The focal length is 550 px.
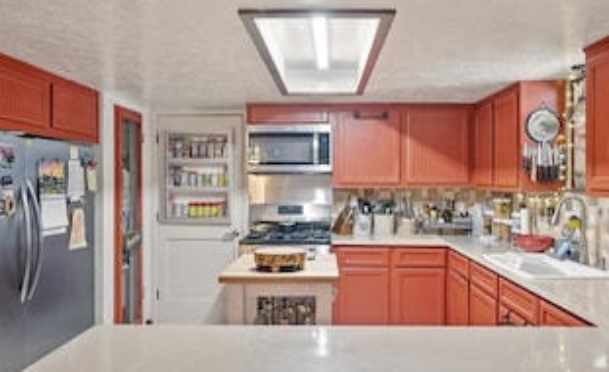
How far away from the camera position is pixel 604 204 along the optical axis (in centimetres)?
301

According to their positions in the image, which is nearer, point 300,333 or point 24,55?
point 300,333

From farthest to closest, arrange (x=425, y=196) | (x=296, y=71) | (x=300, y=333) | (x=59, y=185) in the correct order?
(x=425, y=196)
(x=296, y=71)
(x=59, y=185)
(x=300, y=333)

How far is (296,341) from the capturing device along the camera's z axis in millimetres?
1739

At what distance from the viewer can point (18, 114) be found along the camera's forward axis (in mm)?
2873

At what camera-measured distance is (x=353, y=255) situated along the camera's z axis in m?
4.47

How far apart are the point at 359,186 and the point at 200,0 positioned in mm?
3163

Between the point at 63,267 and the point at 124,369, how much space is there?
1.94 metres

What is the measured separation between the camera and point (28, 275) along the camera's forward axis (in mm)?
2788

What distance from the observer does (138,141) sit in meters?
4.96

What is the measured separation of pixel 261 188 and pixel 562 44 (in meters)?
3.13

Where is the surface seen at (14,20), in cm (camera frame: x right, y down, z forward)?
(-110, -64, 208)

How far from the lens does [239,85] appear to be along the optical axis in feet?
12.2

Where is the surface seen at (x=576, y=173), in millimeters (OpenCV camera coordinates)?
(1637, -83, 3248)

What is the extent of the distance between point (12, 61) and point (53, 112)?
522mm

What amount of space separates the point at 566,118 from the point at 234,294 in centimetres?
230

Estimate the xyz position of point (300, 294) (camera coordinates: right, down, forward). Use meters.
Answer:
(-0.02, 0.62, 3.22)

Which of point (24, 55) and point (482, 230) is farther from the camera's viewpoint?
point (482, 230)

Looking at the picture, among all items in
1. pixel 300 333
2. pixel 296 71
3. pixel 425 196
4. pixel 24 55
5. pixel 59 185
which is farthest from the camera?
pixel 425 196

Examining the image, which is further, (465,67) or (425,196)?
(425,196)

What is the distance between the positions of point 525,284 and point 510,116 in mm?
1507

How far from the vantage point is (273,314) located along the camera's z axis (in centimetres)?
328

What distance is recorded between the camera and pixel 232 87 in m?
3.81
